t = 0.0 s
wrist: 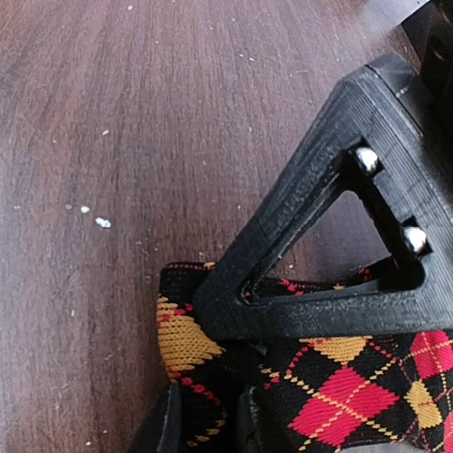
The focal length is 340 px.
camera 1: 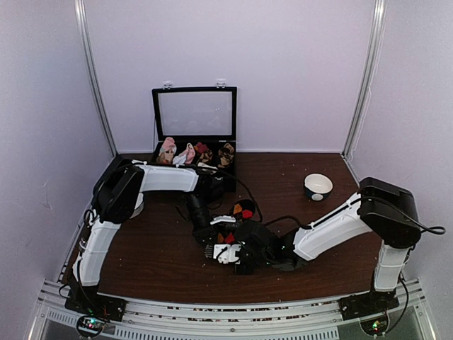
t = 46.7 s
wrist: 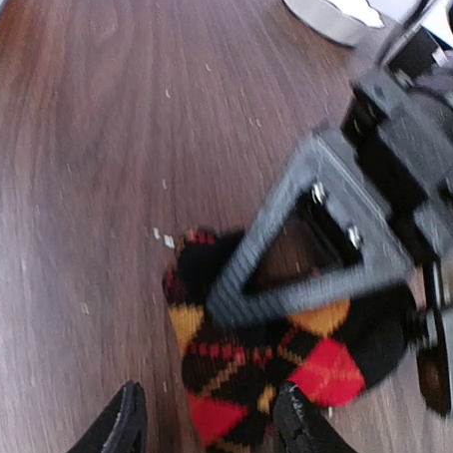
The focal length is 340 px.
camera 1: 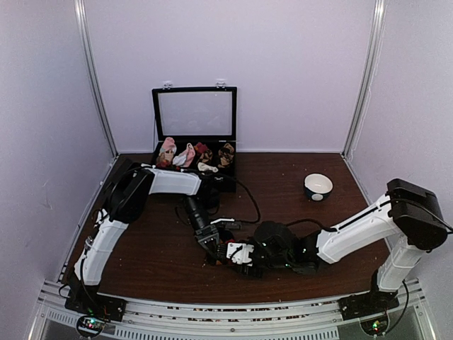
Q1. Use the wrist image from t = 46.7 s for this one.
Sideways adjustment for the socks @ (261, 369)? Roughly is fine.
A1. Right by 2 cm.

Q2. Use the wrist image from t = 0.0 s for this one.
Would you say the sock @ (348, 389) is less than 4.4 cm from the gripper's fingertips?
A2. No.

